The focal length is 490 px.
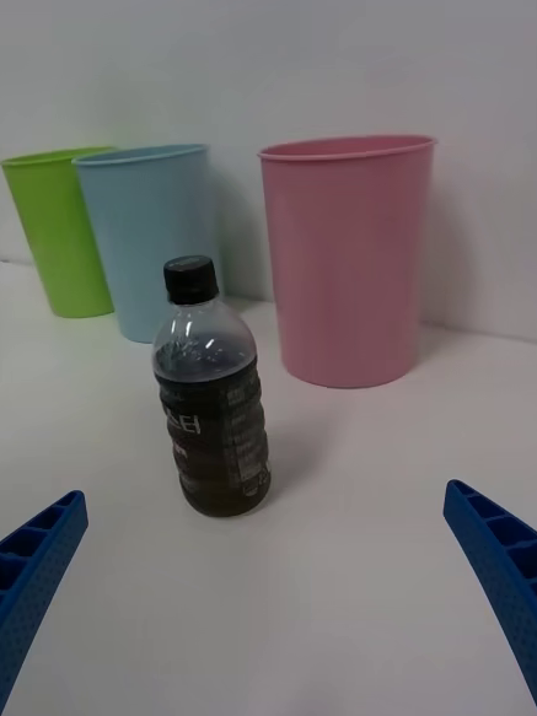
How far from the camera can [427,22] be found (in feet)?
1.523

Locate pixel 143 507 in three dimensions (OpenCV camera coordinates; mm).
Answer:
(-96, 115, 366)

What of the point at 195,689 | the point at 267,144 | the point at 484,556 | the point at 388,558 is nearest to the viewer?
the point at 484,556

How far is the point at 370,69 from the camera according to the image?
1.663 ft

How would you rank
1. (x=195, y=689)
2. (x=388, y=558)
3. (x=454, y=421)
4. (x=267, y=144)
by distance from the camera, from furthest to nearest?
(x=267, y=144), (x=454, y=421), (x=388, y=558), (x=195, y=689)

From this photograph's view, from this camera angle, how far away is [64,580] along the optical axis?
1.027ft

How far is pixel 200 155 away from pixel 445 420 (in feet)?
1.287

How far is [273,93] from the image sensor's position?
1.877 ft

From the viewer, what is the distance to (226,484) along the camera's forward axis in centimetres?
33.2

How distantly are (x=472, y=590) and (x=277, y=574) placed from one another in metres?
0.118

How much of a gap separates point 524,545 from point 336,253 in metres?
0.344

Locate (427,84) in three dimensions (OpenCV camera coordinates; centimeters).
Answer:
(15.9, -27.6, 48.6)

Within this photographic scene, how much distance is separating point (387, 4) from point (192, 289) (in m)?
0.396

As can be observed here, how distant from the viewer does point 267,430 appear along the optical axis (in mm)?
440

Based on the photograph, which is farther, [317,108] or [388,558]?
[317,108]

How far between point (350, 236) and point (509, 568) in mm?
347

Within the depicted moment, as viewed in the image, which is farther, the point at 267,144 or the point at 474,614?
the point at 267,144

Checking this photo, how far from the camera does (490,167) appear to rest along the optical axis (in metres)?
0.489

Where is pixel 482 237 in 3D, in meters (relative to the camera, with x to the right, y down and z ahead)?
(0.231, -0.130, 0.524)

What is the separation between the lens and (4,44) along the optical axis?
751mm

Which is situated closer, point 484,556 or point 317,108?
point 484,556

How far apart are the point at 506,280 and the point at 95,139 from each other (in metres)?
0.628

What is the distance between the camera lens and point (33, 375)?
1.881 feet
